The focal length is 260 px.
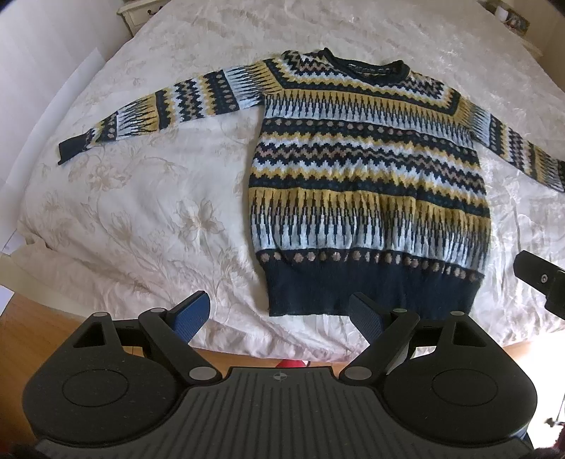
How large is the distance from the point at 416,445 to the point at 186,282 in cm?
31.9

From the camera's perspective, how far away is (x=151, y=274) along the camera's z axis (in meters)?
0.321

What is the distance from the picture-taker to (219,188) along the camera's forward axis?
1.147 feet

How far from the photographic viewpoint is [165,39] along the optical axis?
0.521 m

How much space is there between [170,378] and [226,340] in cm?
27.9

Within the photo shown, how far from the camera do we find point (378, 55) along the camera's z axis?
0.456 metres

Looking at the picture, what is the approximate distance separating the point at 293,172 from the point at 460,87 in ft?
1.549

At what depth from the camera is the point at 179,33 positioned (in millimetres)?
526

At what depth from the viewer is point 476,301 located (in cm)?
29.3

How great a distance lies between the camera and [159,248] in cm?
32.7

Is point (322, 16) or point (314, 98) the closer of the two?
point (314, 98)

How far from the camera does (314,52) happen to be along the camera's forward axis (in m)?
0.458

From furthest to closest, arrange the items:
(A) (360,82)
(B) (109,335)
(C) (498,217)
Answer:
(A) (360,82)
(C) (498,217)
(B) (109,335)

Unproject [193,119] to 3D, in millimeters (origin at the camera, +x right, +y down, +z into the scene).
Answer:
(-142, -203, 402)

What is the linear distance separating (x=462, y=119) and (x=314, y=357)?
50.6cm

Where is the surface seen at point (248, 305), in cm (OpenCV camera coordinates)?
(-3.5, 8.1, 31.2)

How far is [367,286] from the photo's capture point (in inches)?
12.04

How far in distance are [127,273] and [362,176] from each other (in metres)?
0.353

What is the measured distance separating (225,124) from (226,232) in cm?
19.5

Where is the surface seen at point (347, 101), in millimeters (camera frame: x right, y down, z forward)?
(123, -240, 404)

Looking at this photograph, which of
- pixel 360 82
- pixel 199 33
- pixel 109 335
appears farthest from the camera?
pixel 199 33

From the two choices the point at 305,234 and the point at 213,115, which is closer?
the point at 305,234

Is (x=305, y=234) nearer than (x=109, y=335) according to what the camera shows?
No
